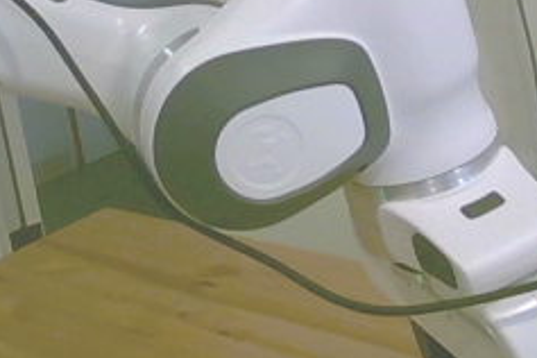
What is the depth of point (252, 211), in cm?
40.0
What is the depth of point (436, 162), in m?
0.430
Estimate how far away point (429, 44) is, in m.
0.413
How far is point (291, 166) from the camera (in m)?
0.396
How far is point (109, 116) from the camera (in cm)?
50.3
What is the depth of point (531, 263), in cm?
40.3
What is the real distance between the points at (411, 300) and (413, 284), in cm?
1.9
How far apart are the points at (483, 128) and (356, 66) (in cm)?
8.6
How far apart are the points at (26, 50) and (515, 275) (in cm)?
27.1
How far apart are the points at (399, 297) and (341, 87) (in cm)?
20.4
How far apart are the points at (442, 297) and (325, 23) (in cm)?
17.5
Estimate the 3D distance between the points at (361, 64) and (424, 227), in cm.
8.9
